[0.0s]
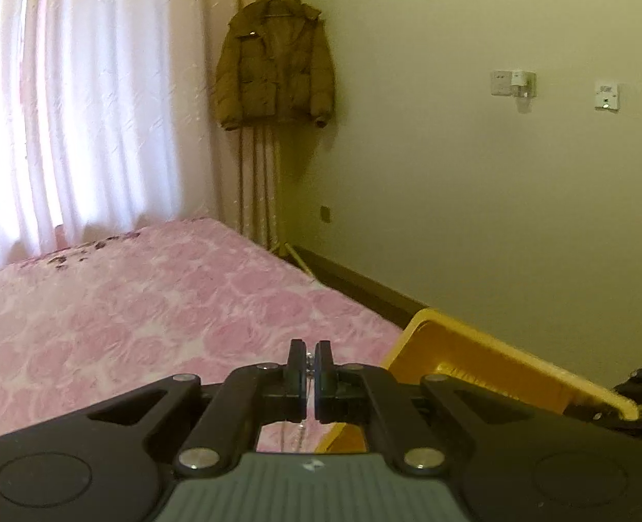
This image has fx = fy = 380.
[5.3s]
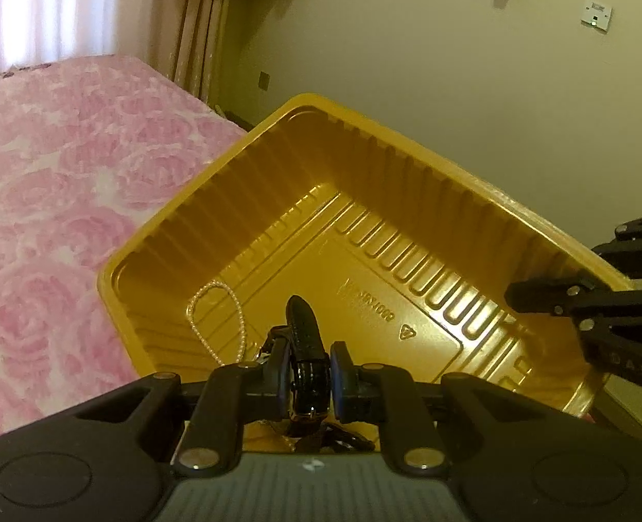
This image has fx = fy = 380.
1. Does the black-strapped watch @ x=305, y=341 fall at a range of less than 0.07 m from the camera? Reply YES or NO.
NO.
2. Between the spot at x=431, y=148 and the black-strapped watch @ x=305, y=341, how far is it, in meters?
Around 1.227 m.
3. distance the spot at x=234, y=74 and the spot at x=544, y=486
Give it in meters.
Around 2.165 m.
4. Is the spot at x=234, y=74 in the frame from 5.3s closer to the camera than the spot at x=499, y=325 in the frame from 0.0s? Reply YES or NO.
NO.
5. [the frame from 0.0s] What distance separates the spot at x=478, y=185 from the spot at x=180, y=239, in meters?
Around 1.049 m.
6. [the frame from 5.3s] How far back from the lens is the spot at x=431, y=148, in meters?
Around 1.233 m.
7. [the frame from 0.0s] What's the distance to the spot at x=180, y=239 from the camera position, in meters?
Around 1.092 m.
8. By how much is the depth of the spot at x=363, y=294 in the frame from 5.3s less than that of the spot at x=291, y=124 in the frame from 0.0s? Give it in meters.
1.727 m.
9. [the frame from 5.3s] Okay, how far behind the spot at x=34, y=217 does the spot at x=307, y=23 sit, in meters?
Around 1.117 m.
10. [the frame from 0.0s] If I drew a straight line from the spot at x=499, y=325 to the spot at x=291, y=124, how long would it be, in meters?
Around 1.436 m.
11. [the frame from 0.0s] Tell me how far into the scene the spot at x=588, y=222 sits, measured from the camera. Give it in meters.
Around 1.006 m.
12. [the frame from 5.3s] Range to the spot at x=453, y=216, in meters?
Around 0.213 m.
